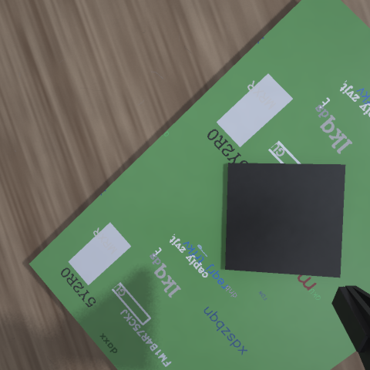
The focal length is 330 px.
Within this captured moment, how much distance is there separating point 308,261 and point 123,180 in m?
0.11

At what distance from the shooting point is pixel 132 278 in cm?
19.3

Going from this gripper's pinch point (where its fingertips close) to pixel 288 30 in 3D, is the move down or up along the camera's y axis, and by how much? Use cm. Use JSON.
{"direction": "up", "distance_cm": 11.3}

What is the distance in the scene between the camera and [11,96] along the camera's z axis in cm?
21.0

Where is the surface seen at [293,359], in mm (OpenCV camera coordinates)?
(59, 95, 185)

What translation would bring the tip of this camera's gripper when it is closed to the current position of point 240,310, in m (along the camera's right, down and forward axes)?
(0.038, 0.038, 0.089)

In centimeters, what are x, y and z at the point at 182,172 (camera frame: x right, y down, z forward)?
(-0.2, -0.7, 18.7)

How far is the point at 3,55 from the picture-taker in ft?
0.69

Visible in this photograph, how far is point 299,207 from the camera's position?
0.585ft

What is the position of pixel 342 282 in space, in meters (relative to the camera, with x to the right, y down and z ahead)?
(0.083, 0.051, 0.180)

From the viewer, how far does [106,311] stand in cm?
19.6

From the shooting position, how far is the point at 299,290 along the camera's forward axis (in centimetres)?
18.3

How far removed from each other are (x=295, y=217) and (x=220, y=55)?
0.10 meters

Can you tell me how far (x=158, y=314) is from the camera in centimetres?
19.3

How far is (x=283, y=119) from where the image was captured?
18.0 centimetres

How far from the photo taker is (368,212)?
177 mm

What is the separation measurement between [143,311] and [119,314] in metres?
0.01

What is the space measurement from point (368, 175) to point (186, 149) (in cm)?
9.5

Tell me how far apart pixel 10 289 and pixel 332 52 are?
9.51 inches

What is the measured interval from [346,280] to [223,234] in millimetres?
68

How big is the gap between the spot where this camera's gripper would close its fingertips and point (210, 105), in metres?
0.12
